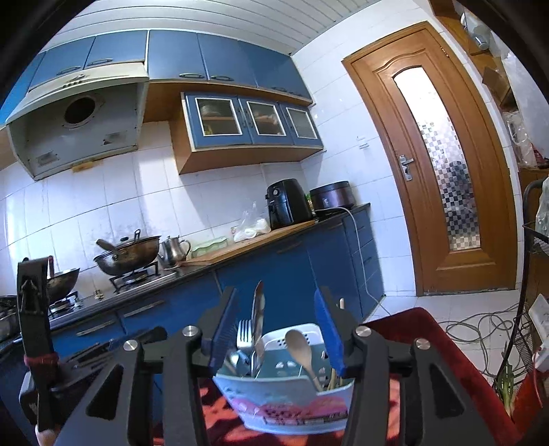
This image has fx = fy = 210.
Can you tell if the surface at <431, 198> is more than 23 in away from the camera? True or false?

true

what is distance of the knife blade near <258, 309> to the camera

0.298 m

